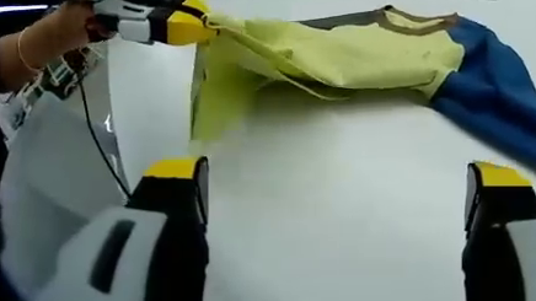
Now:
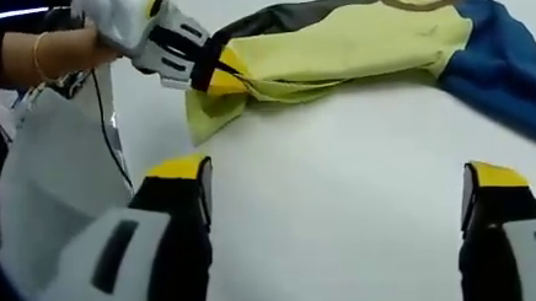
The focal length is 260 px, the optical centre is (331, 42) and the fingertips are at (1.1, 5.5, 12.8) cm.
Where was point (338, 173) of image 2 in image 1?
[333, 187]
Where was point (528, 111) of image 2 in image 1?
[515, 134]
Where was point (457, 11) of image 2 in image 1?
[450, 36]
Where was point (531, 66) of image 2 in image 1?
[520, 91]
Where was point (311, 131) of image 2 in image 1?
[308, 147]
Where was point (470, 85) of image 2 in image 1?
[461, 107]
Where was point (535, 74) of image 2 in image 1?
[523, 99]
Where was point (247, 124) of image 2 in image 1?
[245, 136]
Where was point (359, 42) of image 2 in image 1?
[356, 60]
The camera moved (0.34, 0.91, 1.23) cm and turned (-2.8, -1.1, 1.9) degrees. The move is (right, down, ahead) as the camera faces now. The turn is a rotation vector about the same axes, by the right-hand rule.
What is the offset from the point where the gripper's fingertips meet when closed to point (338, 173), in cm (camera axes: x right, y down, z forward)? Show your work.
Same point in image 1: (333, 187)
Lens distortion: too large to triangulate
Depth ≈ 18.9 cm
Right of the camera ≈ 0.5 cm
Down from the camera ≈ 10.5 cm
Offset = (right, down, depth) - fingertips = (0.5, 10.5, 18.9) - (1.1, 5.5, 12.8) = (-0.6, 5.0, 6.1) cm
Between the fingers? no
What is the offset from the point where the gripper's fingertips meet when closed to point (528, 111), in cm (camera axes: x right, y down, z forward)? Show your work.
Same point in image 1: (515, 134)
Lens distortion: too large to triangulate
Depth ≈ 16.4 cm
Right of the camera ≈ 16.2 cm
Down from the camera ≈ 5.7 cm
Offset = (right, down, depth) - fingertips = (16.2, 5.7, 16.4) - (1.1, 5.5, 12.8) = (15.1, 0.2, 3.6) cm
Between the fingers? no
